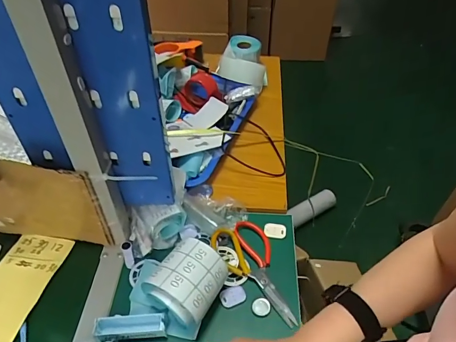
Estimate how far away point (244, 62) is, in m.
0.973
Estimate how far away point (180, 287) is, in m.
0.526
